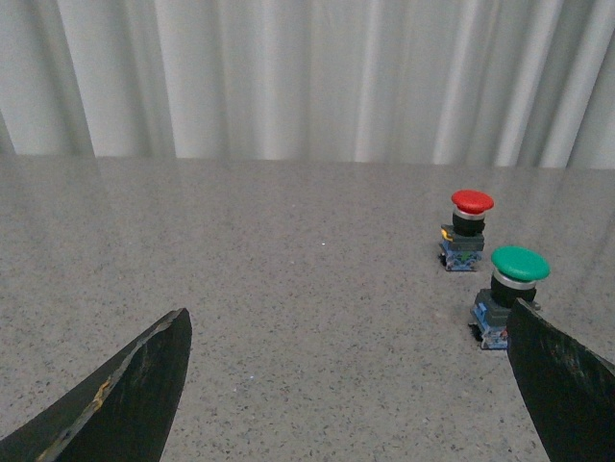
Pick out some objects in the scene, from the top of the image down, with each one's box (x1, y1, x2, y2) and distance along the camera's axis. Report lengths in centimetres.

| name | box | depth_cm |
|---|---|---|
| red push button switch | [452, 190, 494, 215] | 34.9 |
| green push button switch | [491, 246, 550, 282] | 26.8 |

